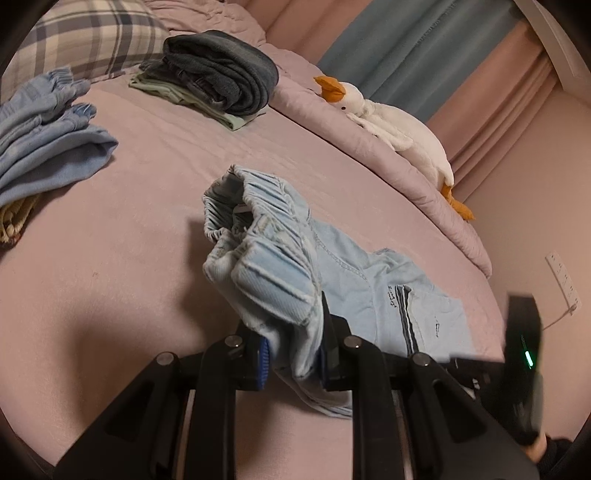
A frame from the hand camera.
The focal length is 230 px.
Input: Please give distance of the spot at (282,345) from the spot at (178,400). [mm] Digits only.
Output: 49
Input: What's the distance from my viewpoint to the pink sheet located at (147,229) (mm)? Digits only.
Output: 140
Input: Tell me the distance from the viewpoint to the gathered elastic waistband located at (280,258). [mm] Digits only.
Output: 85
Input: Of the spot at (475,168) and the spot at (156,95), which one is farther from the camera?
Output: spot at (475,168)
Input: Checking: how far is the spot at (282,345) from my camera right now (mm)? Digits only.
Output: 90
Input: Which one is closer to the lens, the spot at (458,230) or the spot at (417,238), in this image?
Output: spot at (417,238)
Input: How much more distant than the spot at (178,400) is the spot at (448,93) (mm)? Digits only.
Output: 868
